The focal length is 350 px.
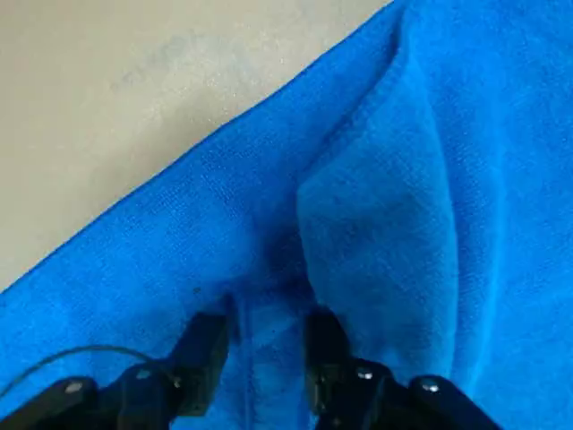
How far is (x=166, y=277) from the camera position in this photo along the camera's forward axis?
159 mm

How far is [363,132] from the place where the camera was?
0.143 m

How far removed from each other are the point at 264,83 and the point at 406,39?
2.38 inches

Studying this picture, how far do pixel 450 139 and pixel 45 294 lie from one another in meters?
0.194

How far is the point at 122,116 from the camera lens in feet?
0.475

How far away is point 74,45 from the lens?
137mm

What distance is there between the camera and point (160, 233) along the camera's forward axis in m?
0.154

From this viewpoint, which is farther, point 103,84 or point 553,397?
point 553,397

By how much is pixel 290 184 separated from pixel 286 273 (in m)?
0.042

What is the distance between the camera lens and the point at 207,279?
16.0cm

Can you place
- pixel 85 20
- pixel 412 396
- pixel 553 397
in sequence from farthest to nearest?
pixel 553 397, pixel 85 20, pixel 412 396

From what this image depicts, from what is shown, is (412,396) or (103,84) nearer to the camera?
(412,396)

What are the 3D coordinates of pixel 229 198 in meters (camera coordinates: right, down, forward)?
(-0.026, -0.009, 0.152)

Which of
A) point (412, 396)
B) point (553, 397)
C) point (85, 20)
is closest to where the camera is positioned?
point (412, 396)

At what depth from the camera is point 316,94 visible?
0.475ft

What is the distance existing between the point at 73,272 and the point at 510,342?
0.219 m

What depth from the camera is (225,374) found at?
0.568 feet

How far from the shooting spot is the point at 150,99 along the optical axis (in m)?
0.144

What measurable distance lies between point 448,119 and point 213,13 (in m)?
0.107

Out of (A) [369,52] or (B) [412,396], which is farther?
(A) [369,52]

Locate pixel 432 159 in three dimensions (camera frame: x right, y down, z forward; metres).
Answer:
(0.061, -0.025, 0.146)

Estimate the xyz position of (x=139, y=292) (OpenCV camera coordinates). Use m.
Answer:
(-0.069, 0.034, 0.159)

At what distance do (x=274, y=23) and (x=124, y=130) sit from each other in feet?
0.251
